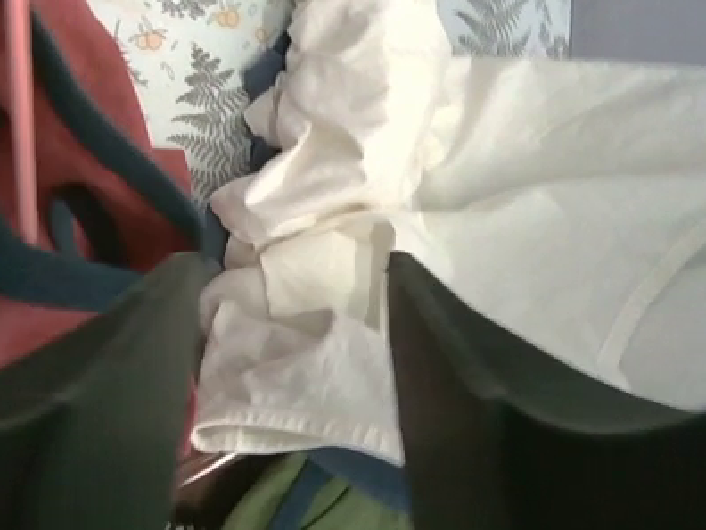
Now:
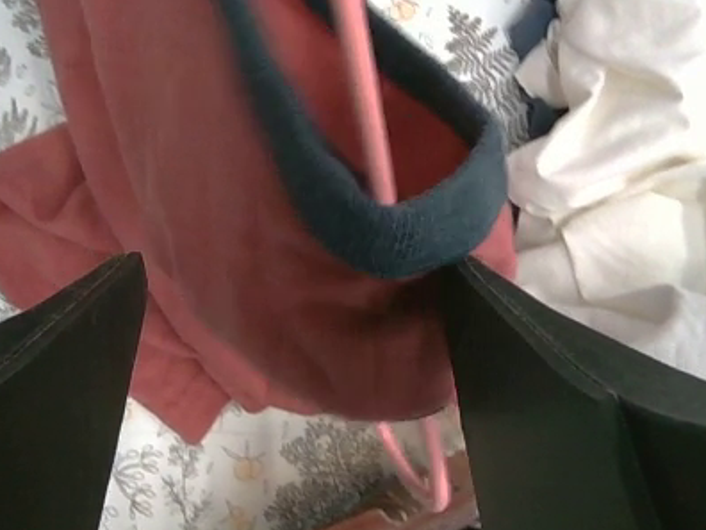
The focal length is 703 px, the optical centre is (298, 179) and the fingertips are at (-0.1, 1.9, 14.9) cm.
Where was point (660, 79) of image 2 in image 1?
[349, 139]
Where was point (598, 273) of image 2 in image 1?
[284, 294]
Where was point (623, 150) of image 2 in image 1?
[314, 193]
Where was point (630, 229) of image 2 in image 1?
[314, 259]
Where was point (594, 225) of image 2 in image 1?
[286, 253]
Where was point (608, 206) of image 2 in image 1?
[300, 238]
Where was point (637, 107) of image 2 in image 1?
[330, 159]
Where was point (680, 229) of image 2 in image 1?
[352, 263]
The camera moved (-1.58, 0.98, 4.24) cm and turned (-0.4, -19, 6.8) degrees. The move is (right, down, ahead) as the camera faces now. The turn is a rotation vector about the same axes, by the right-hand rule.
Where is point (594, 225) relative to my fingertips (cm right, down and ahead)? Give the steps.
Match in image 1: (286, 253)
Lens distortion: small
Without the rotation = (286, 253) rotated by (0.4, 19, -6.8) degrees = (535, 238)
Shift in x = 535 - 594 = -59 px
Pixels from centre = 535 - 298 = 237 px
Depth = (focal length * move right - pixels from centre * move ahead) / shift = (703 * (-1.58) - 237 * 4.24) / (-59) = (-1110.74 - 1004.88) / (-59) = -2115.62 / (-59) = 35.9 cm
Right of the camera = (x - centre x) * depth / focal length = (594 - 298) * 35.9 / 703 = 15.1 cm
Down from the camera = (y - centre y) * depth / focal length = (225 - 179) * 35.9 / 703 = 2.3 cm
From the fingertips = (right, down, depth) - fingertips = (15.1, 2.3, 35.9) - (-0.1, 1.9, 14.9) = (15.2, 0.4, 21.0) cm
Would the fingertips close on that exact spot? no
